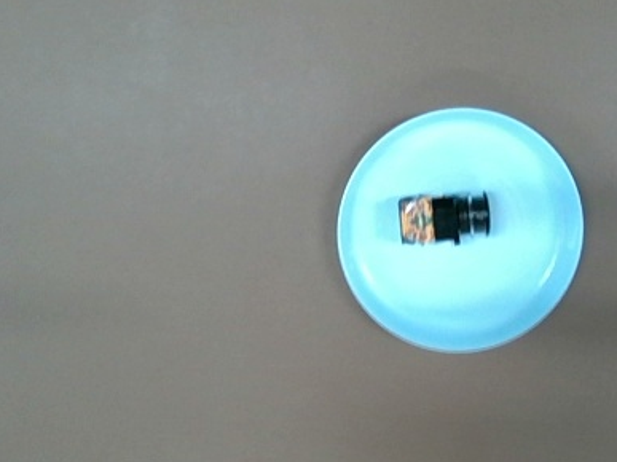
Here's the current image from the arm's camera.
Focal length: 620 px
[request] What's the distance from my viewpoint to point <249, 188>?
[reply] 49.7 cm
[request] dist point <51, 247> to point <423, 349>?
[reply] 31.3 cm
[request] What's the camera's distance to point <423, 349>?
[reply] 49.5 cm
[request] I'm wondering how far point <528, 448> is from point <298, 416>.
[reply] 19.6 cm
